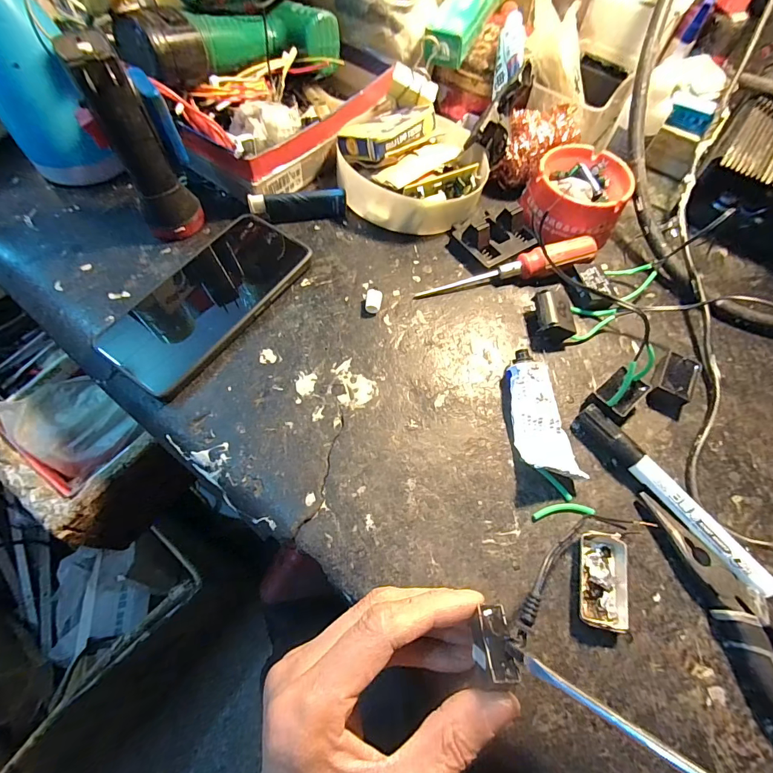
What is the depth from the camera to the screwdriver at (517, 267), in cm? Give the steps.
Edges: (415, 299), (594, 239)
True size across the view ≈ 15.3 cm
Size in pixels = √((594 − 415)² + (299 − 239)²) = 189 px
Focal length ≈ 390 px
Distance from the camera = focal length × true size ÷ size in pixels = 390 × 15.3 ÷ 189 = 31.6 cm
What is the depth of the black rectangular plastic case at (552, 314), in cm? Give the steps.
Edges: (548, 287), (560, 342)
True size across the view ≈ 4.3 cm
Size in pixels = √((560 − 548)² + (342 − 287)²) = 56 px
Distance from the camera = focal length × true size ÷ size in pixels = 390 × 4.3 ÷ 56 = 29.9 cm
